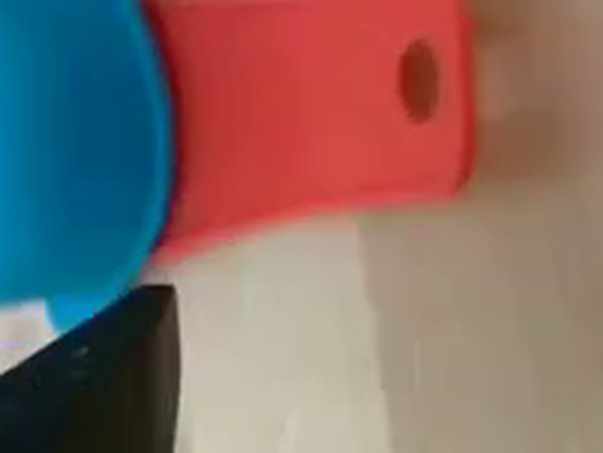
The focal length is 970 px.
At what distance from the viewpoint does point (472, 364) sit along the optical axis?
130mm

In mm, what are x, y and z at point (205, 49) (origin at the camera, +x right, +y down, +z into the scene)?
(-16, -29, 158)

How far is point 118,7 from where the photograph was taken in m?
0.163

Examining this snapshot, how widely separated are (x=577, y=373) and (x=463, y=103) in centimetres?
3.6

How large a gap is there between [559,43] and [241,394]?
79mm

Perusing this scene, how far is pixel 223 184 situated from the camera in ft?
0.518

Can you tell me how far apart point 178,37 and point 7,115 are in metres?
0.031

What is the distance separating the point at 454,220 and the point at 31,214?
6.7cm

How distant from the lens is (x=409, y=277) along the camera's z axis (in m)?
0.135

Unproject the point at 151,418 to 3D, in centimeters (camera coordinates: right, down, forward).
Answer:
(-1.4, 1.8, 9.4)

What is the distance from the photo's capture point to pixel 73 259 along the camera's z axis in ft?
0.532

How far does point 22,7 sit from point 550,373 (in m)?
0.099

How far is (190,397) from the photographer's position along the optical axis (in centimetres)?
17.2

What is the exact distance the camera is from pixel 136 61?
0.161 metres

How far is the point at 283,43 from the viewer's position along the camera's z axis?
0.146 meters

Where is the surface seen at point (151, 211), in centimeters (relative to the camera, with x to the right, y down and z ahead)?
(-2.5, -0.3, 16.3)

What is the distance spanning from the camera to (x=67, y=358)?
0.086 m
